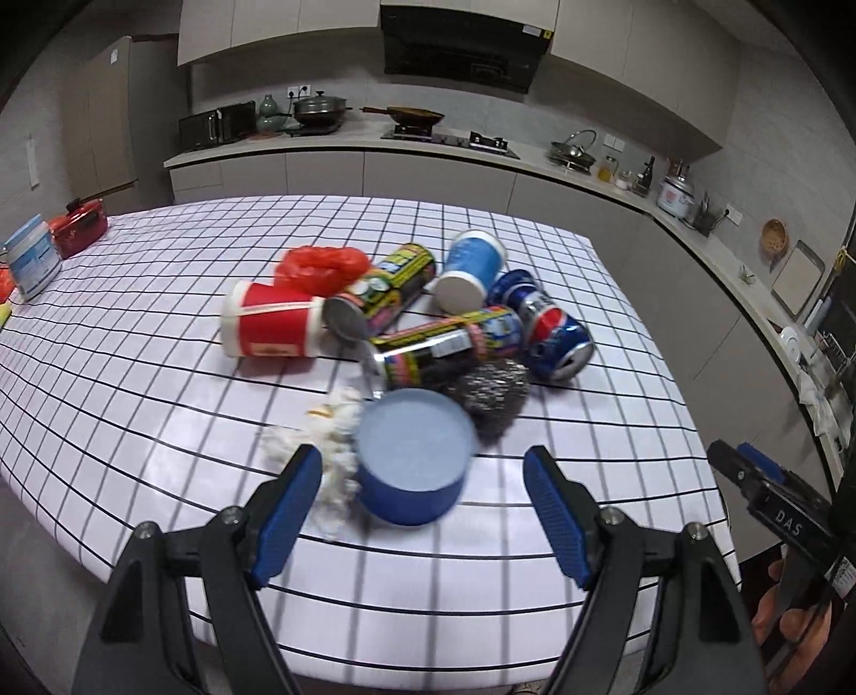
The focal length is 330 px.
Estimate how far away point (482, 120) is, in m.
1.608
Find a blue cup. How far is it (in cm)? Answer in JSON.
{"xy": [409, 469], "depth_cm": 16.6}
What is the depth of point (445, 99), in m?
1.518
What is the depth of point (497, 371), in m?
0.233
